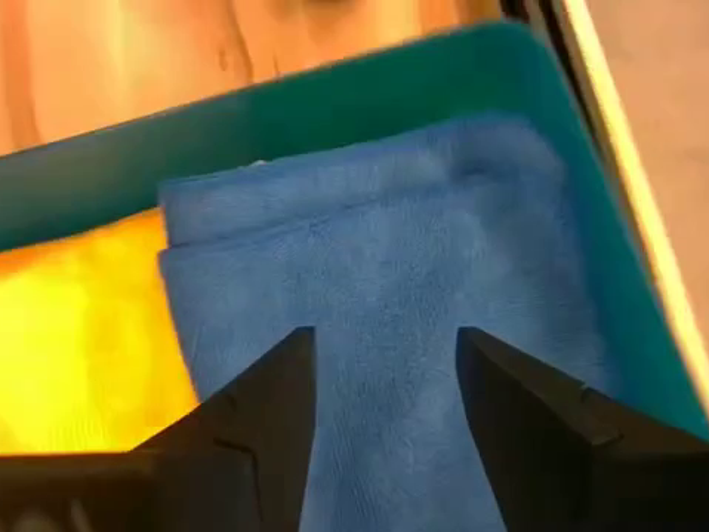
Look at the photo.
Tell the distance of the fingers tips to the blue cloth near <392, 239>. Report lengths in centimetres.
Answer:
6.7
Is the orange towel near <27, 332> leftward or rightward of the gripper?
Answer:
left
How far must the jaws travel forward to reach the level of the orange towel near <27, 332> (centimetres)?
Answer:
5.4
